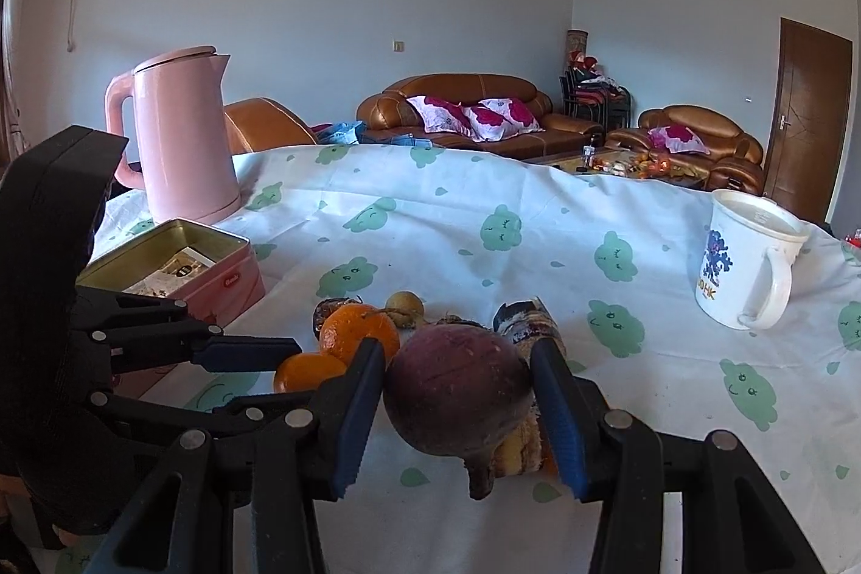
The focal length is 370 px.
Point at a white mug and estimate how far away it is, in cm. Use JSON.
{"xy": [743, 287], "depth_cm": 22.9}
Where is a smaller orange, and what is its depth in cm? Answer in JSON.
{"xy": [354, 323], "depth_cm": 19.9}
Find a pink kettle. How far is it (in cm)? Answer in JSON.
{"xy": [188, 180], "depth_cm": 37.1}
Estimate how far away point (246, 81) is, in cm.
203.7
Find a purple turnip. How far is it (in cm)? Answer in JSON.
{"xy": [456, 386], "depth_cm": 10.4}
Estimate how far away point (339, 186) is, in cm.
44.6
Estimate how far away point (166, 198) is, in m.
0.37
